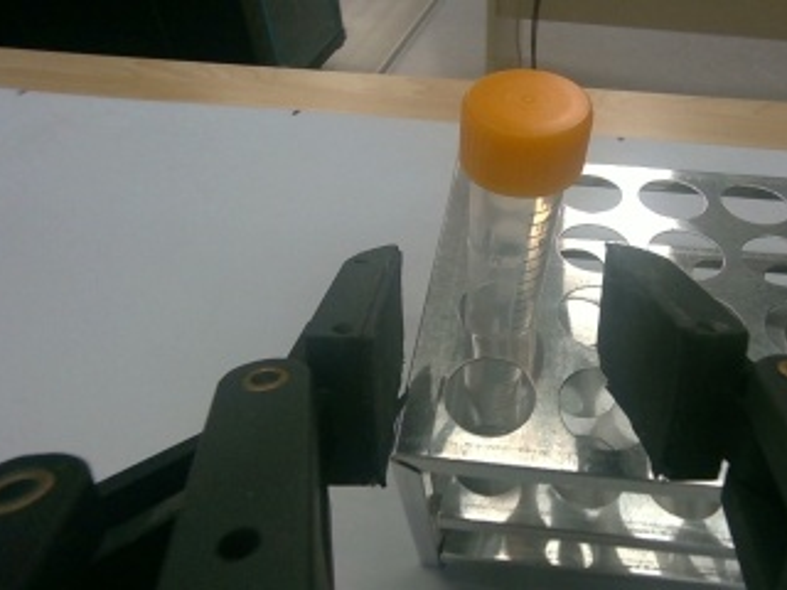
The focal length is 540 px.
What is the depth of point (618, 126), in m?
0.361
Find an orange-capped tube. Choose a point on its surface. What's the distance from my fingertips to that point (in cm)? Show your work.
Where the fingertips would meet: at (506, 326), depth ≈ 11.2 cm
Orange-capped tube: at (525, 104), depth ≈ 8.1 cm
Ahead = object depth − fingertip depth = 8.1 − 11.2 = -3.1 cm
Right of the fingertips ≈ 0.0 cm
Down from the fingertips ≈ -3.5 cm
Straight-line distance = √(ahead² + right² + down²) = √((-3.1)² + 0.0² + (-3.5)²) = 4.7 cm
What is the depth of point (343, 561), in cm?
15.7
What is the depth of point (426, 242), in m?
0.252
